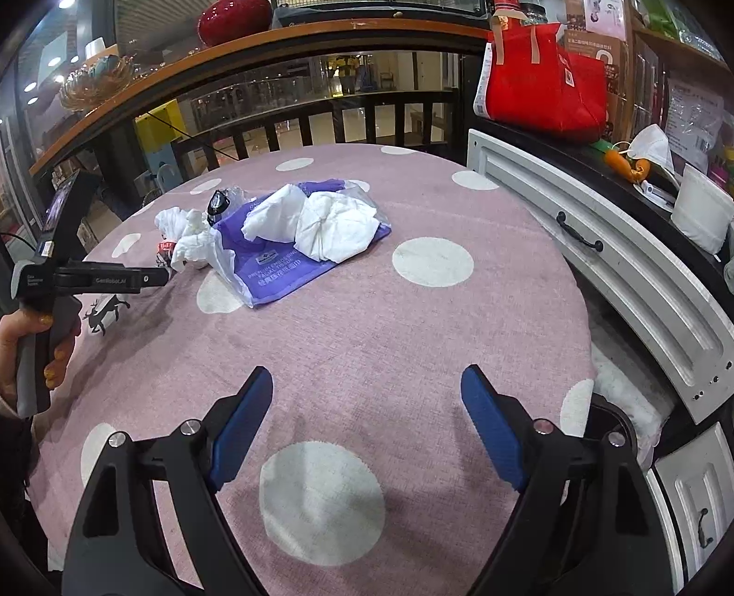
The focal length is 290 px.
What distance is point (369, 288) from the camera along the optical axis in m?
0.222

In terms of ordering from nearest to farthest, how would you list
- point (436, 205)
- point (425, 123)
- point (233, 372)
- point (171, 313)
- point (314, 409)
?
point (314, 409) < point (233, 372) < point (171, 313) < point (436, 205) < point (425, 123)

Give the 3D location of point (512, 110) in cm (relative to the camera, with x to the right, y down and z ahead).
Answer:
(31.6, -40.6, 46.0)

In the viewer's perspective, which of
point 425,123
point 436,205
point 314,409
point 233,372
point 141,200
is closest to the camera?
point 314,409

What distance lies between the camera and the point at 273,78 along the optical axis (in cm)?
88.6

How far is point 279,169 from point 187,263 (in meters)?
0.274

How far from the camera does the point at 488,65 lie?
46.1cm

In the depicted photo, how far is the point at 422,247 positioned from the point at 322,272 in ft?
0.301

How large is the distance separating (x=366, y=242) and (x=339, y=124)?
1.071 meters

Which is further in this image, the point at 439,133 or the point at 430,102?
the point at 439,133

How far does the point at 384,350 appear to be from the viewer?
0.180 m

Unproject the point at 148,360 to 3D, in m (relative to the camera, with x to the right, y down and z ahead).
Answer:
(-0.185, 0.053, 0.185)

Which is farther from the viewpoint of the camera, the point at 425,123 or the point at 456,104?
the point at 425,123

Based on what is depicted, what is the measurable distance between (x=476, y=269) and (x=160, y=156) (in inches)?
54.06

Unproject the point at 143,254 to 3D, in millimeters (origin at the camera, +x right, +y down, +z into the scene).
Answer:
(-321, -62, 314)

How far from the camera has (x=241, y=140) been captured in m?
0.974

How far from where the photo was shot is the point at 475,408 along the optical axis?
0.101 m

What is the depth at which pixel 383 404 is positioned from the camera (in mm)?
154

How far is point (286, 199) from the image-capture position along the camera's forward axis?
0.223 meters

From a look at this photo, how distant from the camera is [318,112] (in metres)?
0.992

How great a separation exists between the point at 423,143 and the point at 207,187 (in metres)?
1.078

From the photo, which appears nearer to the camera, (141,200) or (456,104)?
(141,200)

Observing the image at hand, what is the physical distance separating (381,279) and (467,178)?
0.248 metres
